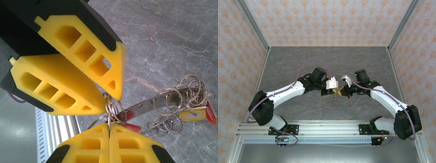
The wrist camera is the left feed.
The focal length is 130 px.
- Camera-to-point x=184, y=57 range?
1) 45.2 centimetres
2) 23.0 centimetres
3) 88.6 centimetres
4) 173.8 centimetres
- 2)
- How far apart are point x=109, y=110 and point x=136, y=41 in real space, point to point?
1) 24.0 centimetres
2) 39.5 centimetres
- 1)
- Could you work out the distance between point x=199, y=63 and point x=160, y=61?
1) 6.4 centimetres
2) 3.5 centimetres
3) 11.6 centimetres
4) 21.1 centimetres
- 1)
